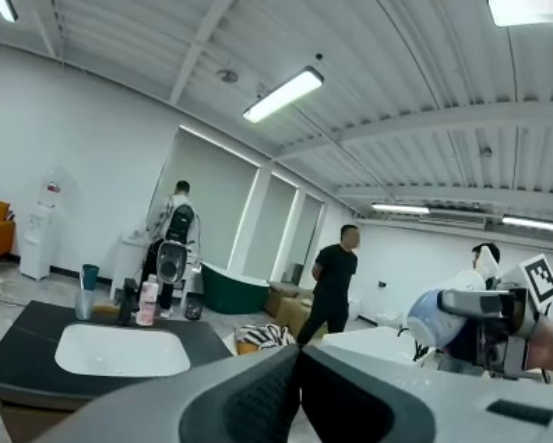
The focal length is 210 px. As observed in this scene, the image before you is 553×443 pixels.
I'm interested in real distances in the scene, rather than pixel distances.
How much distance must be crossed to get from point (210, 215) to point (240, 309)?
160.7 cm

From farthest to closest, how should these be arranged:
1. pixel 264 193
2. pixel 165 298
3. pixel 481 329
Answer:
1. pixel 264 193
2. pixel 165 298
3. pixel 481 329

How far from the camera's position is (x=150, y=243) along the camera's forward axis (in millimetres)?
2394

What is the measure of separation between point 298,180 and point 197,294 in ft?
9.585

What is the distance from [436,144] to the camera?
80.71 inches

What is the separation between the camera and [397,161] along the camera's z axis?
108.83 inches

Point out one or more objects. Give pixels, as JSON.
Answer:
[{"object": "counter", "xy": [25, 347]}]

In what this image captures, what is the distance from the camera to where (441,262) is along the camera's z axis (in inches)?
141.66

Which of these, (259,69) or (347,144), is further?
(347,144)

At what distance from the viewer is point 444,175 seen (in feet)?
8.332

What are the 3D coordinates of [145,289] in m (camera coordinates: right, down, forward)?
(-0.519, 0.258, 0.744)

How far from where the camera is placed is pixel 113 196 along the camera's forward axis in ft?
8.513

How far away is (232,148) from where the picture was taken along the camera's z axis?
358.2cm

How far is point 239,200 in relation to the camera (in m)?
3.777

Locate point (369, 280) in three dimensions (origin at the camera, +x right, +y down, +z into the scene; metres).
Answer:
(2.291, 1.432, 4.783)

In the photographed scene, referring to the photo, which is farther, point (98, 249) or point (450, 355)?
point (98, 249)

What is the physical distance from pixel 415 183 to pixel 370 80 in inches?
87.05

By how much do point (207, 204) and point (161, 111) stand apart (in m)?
1.621
